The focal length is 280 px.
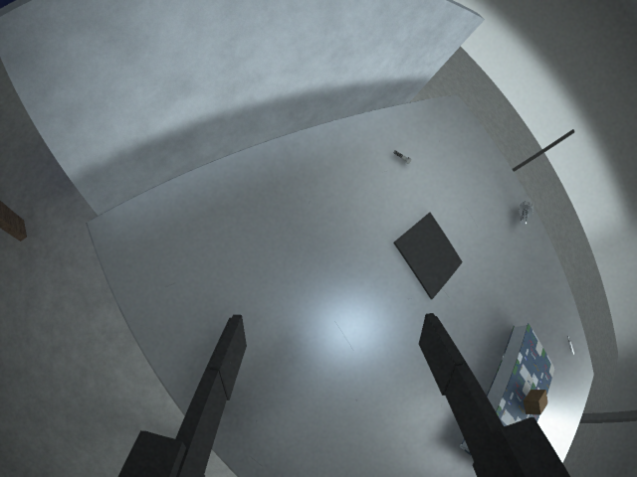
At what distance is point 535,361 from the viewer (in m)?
0.28

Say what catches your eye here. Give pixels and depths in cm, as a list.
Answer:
- book [519, 377]: 25.7 cm
- tile [429, 254]: 28.8 cm
- bolt [402, 156]: 32.2 cm
- block [535, 401]: 23.0 cm

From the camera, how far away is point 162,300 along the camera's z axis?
0.606 ft

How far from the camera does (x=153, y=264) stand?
0.625 ft

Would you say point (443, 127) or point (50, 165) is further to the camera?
point (50, 165)

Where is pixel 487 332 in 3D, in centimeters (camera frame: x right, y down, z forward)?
(21.0, 11.7, 29.1)

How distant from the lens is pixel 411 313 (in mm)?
259

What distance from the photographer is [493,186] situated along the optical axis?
0.40m

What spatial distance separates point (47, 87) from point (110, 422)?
1.18 metres

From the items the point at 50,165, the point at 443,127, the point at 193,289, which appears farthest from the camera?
the point at 50,165

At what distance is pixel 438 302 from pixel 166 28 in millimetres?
355

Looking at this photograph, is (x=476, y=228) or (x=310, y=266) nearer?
(x=310, y=266)

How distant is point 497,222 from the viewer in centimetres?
36.9

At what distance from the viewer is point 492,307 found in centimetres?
30.7

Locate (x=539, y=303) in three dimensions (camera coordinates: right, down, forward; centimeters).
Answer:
(37.4, 11.0, 35.9)

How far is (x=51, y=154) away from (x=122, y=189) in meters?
1.32

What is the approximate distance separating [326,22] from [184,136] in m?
0.20

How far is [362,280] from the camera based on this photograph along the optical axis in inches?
9.90
